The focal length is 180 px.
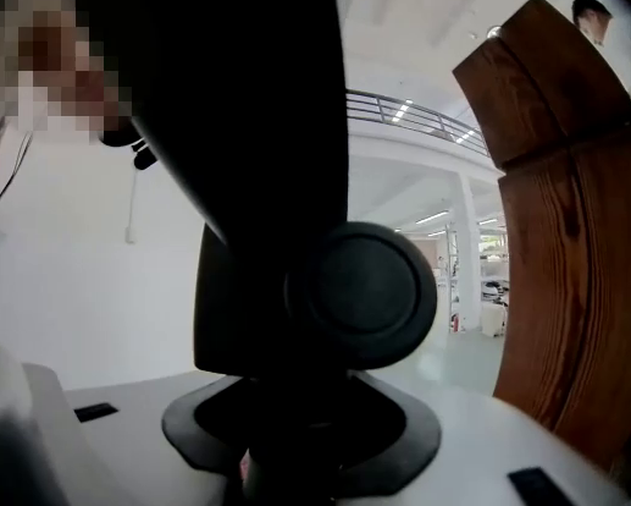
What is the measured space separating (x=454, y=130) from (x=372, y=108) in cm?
176.7

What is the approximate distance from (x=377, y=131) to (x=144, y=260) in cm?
275.1

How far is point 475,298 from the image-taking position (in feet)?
7.289

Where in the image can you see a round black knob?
(361, 297)

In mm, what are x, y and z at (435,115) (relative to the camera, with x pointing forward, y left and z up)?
(2596, -2137, 2483)

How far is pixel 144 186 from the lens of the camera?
3.255 feet

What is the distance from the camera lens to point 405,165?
7.455ft

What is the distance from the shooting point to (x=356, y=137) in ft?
6.769

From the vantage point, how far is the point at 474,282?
224.0 cm

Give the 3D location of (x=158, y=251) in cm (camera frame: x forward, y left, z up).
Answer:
(116.4, 122.3, 3.6)

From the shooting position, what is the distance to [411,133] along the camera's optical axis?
214.9cm

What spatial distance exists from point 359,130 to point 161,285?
2.635 meters

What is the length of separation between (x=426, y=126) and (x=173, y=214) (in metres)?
3.819

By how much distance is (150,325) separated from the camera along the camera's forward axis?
37.86 inches

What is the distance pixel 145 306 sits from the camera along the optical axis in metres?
0.949
